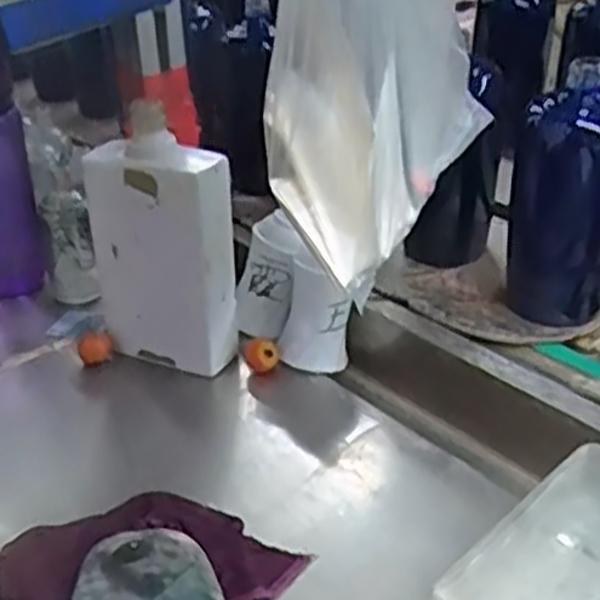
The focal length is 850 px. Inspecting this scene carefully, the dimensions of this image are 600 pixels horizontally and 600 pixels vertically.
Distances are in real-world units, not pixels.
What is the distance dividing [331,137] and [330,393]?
24.9 cm

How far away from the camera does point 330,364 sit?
68.8cm

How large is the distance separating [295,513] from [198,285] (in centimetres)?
19.8

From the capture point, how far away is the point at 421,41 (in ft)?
1.677

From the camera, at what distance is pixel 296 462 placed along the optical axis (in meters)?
0.587

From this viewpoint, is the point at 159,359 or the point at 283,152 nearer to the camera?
the point at 283,152

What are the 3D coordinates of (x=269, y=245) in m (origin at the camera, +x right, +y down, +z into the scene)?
(-0.026, -0.044, 0.707)

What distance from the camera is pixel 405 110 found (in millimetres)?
540

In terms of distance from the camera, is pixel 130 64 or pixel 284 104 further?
pixel 130 64

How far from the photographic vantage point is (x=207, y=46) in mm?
1007

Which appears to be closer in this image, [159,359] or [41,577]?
[41,577]

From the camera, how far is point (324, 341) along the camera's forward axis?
2.244 ft

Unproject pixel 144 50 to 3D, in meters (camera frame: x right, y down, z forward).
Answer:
(-0.118, -0.187, 0.651)

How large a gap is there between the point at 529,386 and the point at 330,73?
0.860ft

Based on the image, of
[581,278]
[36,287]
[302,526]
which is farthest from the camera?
[36,287]

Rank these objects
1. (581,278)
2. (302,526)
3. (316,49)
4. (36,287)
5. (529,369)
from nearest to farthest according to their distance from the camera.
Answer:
(316,49), (302,526), (529,369), (581,278), (36,287)

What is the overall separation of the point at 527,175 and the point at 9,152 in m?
0.440

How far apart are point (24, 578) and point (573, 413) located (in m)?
0.362

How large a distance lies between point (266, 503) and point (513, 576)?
0.178m

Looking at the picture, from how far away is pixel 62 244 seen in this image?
80.1cm

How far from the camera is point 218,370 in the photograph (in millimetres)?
688

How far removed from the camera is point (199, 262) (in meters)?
0.640

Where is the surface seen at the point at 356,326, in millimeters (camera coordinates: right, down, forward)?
(46, 23, 711)
